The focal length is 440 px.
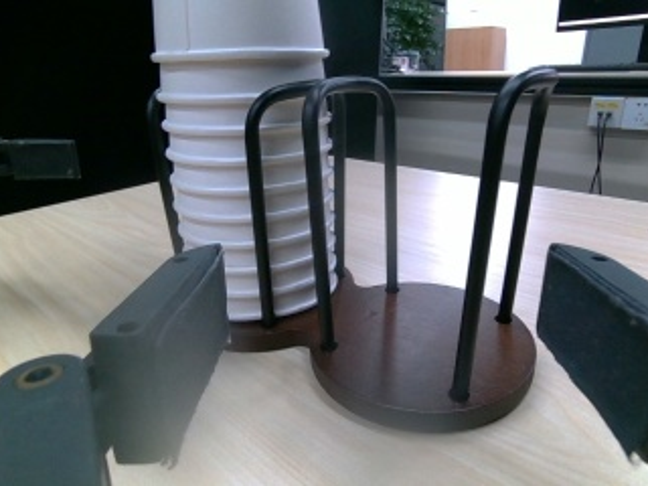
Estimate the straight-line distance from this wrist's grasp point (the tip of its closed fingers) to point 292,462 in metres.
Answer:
0.10

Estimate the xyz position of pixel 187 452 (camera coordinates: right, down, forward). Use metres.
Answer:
(-0.052, 0.081, 0.172)

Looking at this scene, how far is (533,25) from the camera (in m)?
1.54

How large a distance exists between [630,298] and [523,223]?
134 mm

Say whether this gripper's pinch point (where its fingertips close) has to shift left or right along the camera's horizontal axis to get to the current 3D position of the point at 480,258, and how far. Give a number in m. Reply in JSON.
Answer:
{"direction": "right", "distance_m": 0.040}

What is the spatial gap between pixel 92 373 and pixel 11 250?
1.261 feet

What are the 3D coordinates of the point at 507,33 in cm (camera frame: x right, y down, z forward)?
(68.8, -78.6, 160.6)

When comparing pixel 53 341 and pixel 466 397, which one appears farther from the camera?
pixel 53 341

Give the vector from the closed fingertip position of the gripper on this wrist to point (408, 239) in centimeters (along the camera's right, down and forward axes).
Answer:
(5.6, -0.9, 25.2)

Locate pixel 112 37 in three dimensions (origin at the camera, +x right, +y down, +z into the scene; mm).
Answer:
(-374, -365, 793)

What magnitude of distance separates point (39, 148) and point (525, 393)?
0.973 ft

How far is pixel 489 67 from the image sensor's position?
1.61 metres

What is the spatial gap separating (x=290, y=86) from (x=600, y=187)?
139.6 centimetres

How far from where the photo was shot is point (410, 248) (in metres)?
0.35

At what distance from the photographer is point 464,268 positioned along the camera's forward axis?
0.31 meters

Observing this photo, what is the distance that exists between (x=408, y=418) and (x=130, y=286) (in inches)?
8.56

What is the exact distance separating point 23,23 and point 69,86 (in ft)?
0.34

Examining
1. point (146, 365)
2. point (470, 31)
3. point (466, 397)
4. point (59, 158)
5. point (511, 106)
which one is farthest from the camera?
point (470, 31)

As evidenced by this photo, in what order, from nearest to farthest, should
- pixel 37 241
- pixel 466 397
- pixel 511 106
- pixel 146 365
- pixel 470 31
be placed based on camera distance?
1. pixel 146 365
2. pixel 511 106
3. pixel 466 397
4. pixel 37 241
5. pixel 470 31

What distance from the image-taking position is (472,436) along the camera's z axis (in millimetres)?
170

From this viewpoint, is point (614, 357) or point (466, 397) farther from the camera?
point (466, 397)

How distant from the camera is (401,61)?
6.242 feet

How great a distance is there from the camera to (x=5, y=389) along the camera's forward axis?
0.199 feet

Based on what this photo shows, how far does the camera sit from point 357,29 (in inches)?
44.62

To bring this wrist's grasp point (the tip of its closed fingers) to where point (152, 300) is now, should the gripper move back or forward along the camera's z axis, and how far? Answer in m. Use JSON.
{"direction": "back", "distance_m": 0.037}

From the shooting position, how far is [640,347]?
6.9cm

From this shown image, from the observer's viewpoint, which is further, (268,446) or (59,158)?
(59,158)
